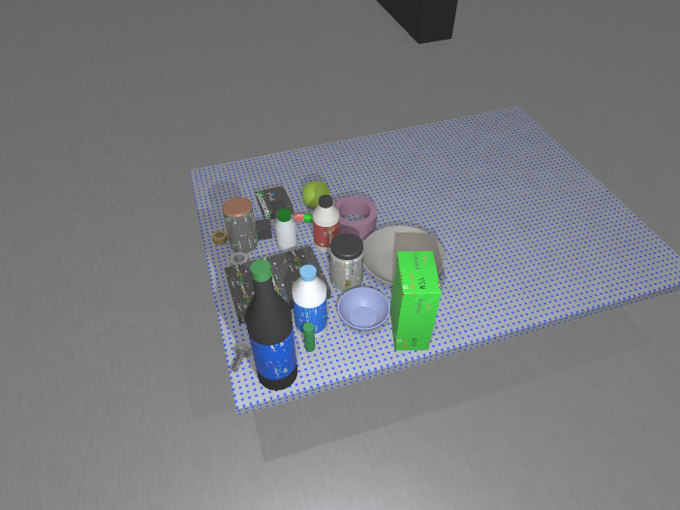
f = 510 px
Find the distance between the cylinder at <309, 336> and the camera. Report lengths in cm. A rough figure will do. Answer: 97
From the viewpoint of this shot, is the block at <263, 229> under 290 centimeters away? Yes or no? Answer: Yes
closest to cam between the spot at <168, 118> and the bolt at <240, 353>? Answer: bolt at <240, 353>
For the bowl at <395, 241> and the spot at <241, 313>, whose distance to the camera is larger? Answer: bowl at <395, 241>
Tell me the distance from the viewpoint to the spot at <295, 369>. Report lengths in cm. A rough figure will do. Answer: 95
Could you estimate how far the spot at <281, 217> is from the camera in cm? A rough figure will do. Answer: 112
